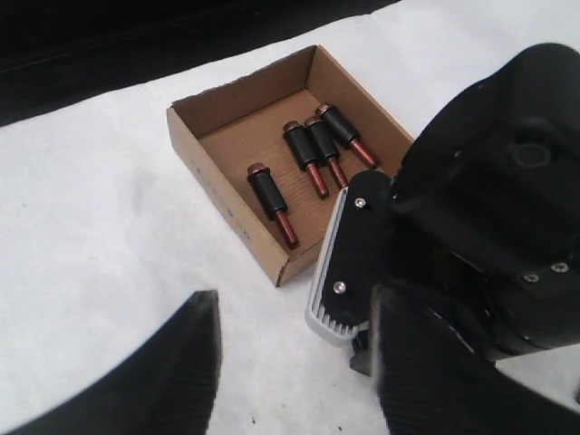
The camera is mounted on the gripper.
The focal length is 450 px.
Q1. Between the spot at <253, 394> and the spot at <137, 203>, what's the distance?
A. 8.3 cm
B. 16.3 cm
A1. B. 16.3 cm

Q2. Is the distance from the camera to the spot at <11, 210> smaller than the distance from the camera to the spot at <39, 383>?
A. No
B. Yes
A2. A. No

Q3. Say which is nearer to the lens: the spot at <362, 178> or the spot at <207, 187>.
A. the spot at <362, 178>
B. the spot at <207, 187>
A3. A. the spot at <362, 178>

Q4. Camera distance of the cardboard box at <217, 187>?
A. 13.5 cm
B. 32.1 cm
C. 49.7 cm
D. 20.8 cm
A4. B. 32.1 cm

Q5. So how far away from us is the spot at <253, 394> in this picture?
A. 20.0 cm
B. 28.8 cm
A5. B. 28.8 cm

Q6. depth from camera for the spot at <389, 118>
A. 61.9 cm
B. 35.5 cm
C. 108.1 cm
A6. B. 35.5 cm

Q7. Taking depth into account, what's the distance between the spot at <39, 383> and the cardboard box at <217, 187>?
A. 11.5 cm
B. 16.3 cm
A7. B. 16.3 cm

Q8. Can you tell how far the spot at <137, 203> is from the camera?
A. 129.9 cm
B. 34.2 cm
C. 17.6 cm
D. 66.7 cm
A8. B. 34.2 cm

